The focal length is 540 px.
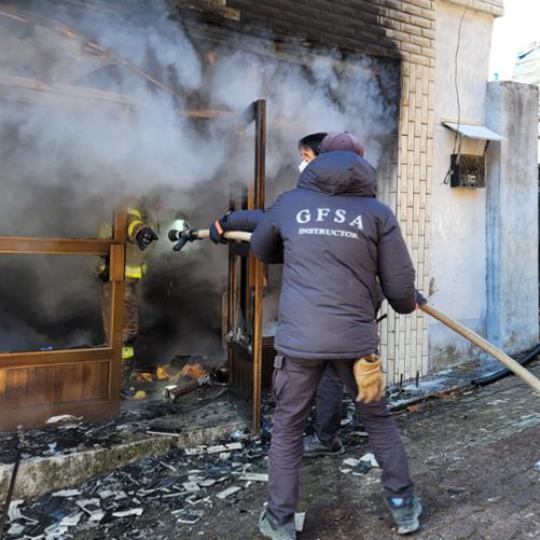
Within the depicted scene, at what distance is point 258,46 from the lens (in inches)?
202

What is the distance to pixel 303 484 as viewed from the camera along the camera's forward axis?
3.71 meters

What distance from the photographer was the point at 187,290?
7.63m

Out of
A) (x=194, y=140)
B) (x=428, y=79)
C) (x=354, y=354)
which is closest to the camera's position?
(x=354, y=354)

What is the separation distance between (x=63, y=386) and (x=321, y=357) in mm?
2458

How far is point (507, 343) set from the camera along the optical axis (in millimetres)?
6670

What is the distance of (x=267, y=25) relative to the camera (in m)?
5.13

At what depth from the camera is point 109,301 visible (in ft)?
15.1

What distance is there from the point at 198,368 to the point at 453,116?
4.17 meters

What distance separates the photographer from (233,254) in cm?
510

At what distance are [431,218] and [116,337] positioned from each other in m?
3.76

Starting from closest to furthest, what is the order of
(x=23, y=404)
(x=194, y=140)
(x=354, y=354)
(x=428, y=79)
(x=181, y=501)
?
(x=354, y=354) → (x=181, y=501) → (x=23, y=404) → (x=194, y=140) → (x=428, y=79)

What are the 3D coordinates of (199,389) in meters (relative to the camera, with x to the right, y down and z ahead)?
(-0.69, 1.18, 5.38)

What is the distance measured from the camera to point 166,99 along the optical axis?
4.83m

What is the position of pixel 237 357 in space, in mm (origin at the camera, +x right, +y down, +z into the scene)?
(-295, 801, 4993)

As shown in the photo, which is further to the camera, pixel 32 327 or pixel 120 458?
pixel 32 327

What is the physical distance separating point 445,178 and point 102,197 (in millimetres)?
3913

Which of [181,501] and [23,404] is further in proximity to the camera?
[23,404]

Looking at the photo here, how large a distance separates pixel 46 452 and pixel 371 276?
2562 mm

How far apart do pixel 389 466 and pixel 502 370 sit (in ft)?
11.9

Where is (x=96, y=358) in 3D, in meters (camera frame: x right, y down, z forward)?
(-1.41, 0.72, 4.48)

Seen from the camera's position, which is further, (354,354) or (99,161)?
(99,161)

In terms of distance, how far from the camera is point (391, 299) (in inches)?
121
